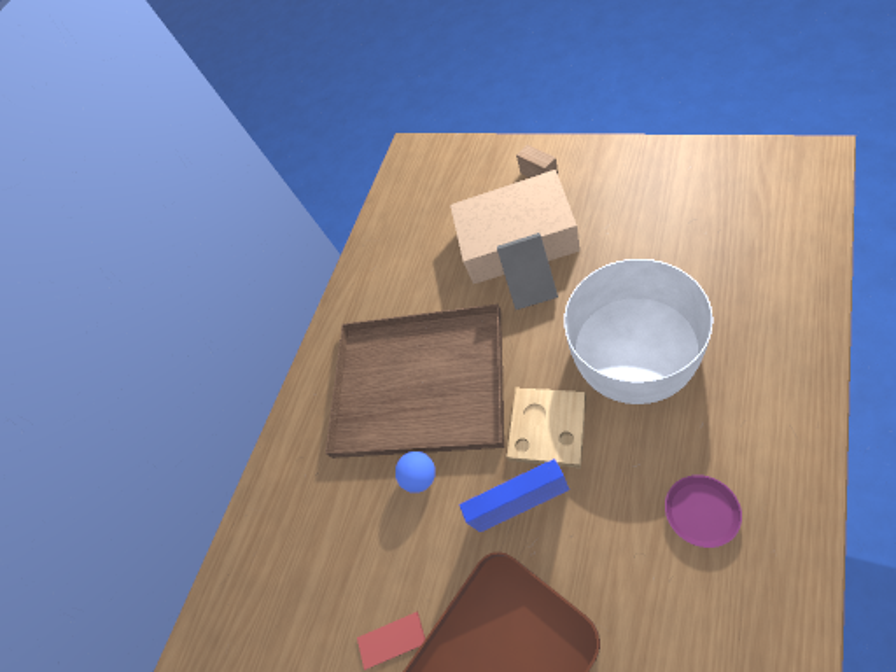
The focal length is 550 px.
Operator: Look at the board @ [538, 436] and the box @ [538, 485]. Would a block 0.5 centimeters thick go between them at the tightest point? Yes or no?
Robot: yes
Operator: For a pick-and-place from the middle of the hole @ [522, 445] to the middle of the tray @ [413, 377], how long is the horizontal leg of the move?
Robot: 15.2 centimeters
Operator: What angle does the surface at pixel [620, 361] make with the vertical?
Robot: 90 deg
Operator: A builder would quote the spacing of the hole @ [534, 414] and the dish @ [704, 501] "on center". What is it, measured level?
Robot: 18.0 centimeters
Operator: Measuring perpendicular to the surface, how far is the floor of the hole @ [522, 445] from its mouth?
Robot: 0.7 centimeters
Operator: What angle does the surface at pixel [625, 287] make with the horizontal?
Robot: 84 deg
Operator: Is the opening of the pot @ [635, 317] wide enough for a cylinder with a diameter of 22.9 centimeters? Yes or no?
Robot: no
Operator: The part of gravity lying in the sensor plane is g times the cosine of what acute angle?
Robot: 58 deg
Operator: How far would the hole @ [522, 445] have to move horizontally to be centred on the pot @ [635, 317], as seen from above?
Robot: 16.4 centimeters
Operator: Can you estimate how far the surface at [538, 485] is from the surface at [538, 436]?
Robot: 7.6 centimeters
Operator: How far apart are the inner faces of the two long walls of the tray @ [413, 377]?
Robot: 16.8 centimeters
